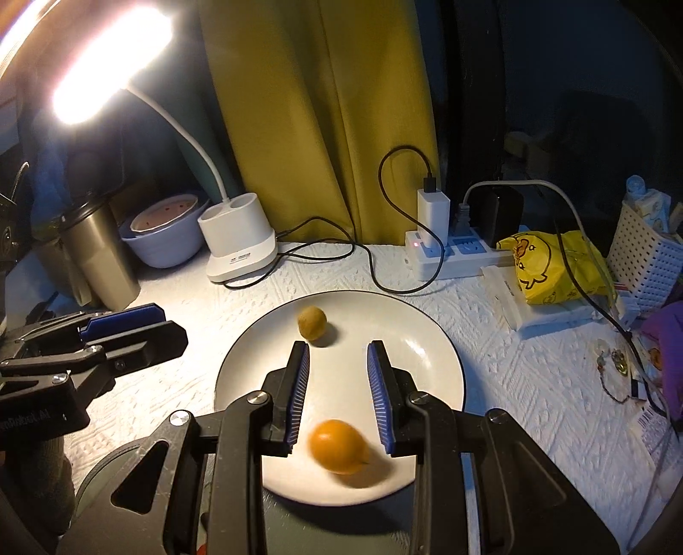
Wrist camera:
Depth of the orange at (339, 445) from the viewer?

127 mm.

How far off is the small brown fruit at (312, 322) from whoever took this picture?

It's roughly 216 mm from the lens.

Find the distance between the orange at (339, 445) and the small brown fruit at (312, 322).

108 mm or so.

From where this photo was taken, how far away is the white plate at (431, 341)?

Its depth is about 190 mm.

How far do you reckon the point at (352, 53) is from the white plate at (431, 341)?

Best guess: 281 mm.

